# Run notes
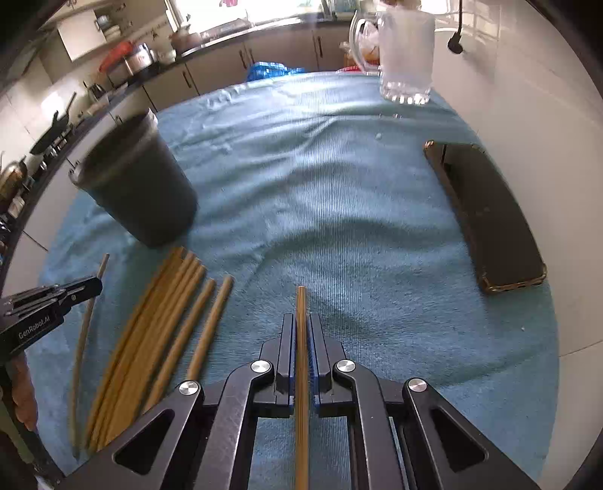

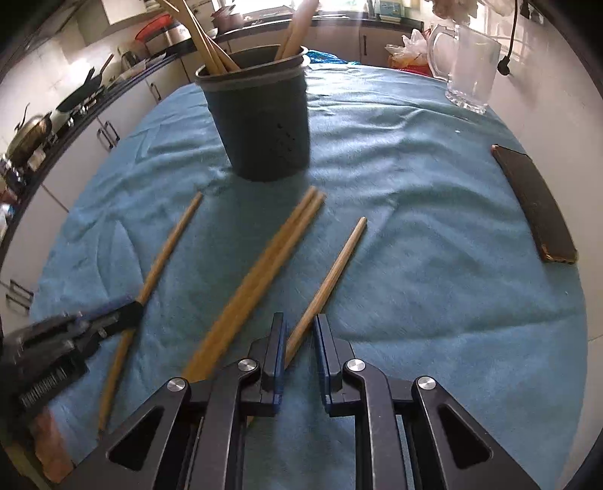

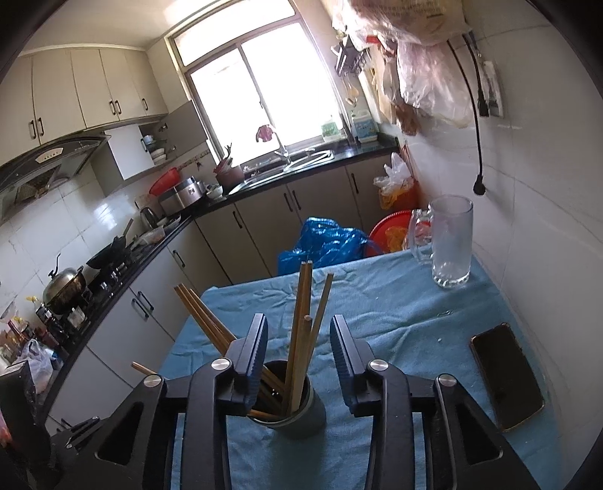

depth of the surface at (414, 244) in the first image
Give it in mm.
About 149 millimetres.
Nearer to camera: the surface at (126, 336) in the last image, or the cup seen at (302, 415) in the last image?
It's the cup seen at (302, 415) in the last image.
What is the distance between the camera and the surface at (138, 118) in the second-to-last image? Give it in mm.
Looks like 817 millimetres.
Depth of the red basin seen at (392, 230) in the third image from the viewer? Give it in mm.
Roughly 840 millimetres.
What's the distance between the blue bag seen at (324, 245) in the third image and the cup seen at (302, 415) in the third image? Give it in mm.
Approximately 599 millimetres.
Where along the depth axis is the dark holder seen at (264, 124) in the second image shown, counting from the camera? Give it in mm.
Its depth is about 138 millimetres.
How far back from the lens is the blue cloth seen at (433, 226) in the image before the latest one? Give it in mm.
Depth: 150 millimetres.
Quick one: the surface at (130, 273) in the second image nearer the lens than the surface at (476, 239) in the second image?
no
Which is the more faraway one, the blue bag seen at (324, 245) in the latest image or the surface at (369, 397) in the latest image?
The blue bag seen at (324, 245) in the latest image is the more distant one.
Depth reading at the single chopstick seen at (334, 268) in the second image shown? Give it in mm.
Approximately 141 millimetres.
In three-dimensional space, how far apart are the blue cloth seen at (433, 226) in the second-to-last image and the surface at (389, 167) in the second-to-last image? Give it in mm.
Roughly 68 millimetres in a straight line.
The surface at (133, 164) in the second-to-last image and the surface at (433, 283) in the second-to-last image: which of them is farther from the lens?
That's the surface at (133, 164) in the second-to-last image.
